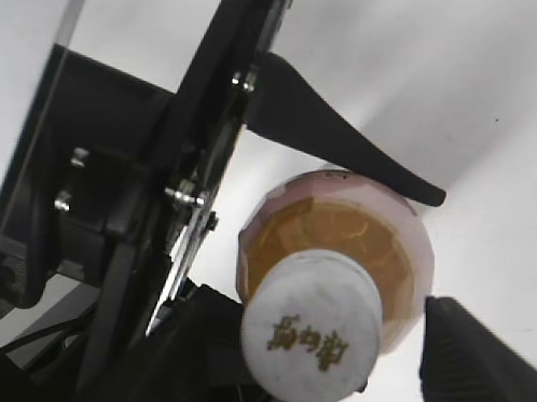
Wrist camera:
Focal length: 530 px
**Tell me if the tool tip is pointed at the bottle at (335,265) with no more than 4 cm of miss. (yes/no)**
Yes.

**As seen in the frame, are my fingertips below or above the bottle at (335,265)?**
Below.

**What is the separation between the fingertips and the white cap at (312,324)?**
About 0.6 in.

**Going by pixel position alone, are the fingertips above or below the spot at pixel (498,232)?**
Below.

